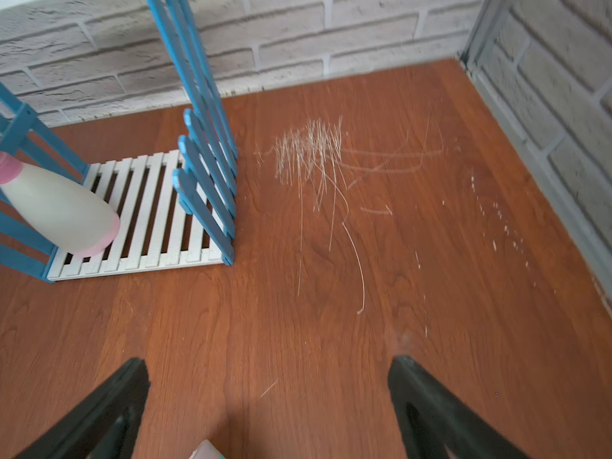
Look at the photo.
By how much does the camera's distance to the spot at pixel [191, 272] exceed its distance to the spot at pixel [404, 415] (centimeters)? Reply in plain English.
Measured from the camera, the spot at pixel [191, 272] sits behind the spot at pixel [404, 415] by 26.2 cm.
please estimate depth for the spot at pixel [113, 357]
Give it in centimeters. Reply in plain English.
The range from the camera to the spot at pixel [113, 357] is 30.4 cm.
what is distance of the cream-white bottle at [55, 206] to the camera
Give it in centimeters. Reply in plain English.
In this image, the depth of the cream-white bottle at [55, 206] is roughly 28.7 cm.
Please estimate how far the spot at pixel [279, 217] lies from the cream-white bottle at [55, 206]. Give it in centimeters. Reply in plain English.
The real-world distance between the spot at pixel [279, 217] and the cream-white bottle at [55, 206] is approximately 29.6 cm.
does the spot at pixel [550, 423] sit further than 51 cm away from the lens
nope
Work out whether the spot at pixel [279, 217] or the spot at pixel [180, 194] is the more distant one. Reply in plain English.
Depth comparison of the spot at pixel [279, 217] and the spot at pixel [180, 194]: the farther is the spot at pixel [279, 217].
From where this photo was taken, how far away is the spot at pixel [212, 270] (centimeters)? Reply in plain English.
The z-distance from the camera to the spot at pixel [212, 270] is 35.5 cm.
